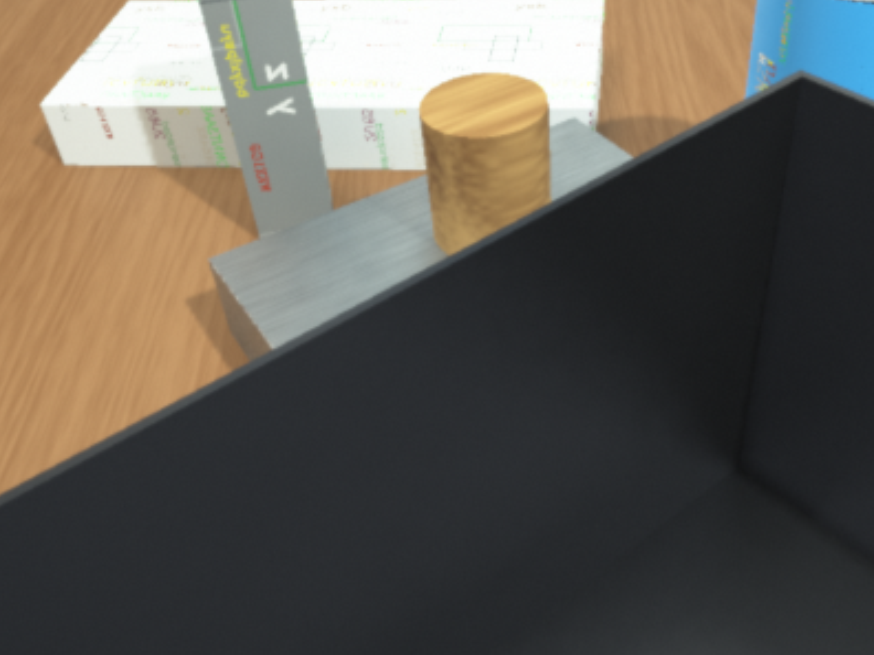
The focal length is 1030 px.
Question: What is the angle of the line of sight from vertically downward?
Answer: 49°

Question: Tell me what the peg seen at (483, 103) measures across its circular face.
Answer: 0.040 meters

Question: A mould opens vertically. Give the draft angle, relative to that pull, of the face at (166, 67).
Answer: 90°

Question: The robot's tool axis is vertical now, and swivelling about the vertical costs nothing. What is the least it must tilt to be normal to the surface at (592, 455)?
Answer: 90°

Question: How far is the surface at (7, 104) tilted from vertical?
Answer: 90°

